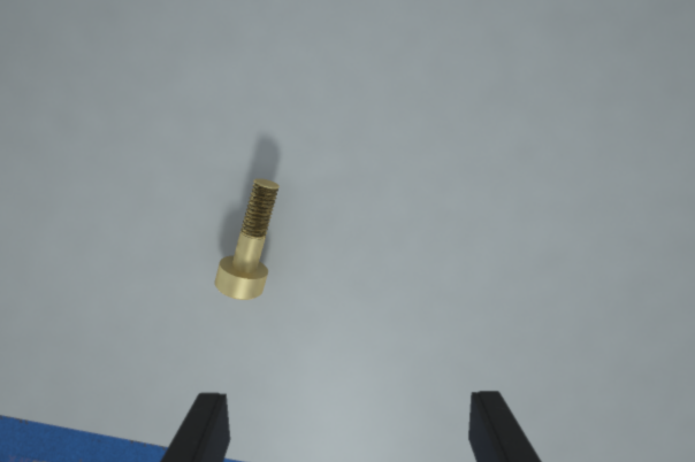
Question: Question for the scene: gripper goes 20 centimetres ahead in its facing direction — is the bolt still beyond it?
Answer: Nope.

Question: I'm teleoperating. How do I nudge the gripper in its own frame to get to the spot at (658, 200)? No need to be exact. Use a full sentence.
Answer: Along the gripper's own axes, the spot at (658, 200) is offset from the fingertips by 20 centimetres right, 3 centimetres up and 15 centimetres forward.

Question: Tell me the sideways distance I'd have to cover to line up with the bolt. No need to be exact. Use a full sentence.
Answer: The left/right gap between the gripper fingers and the bolt measures 6 centimetres left.

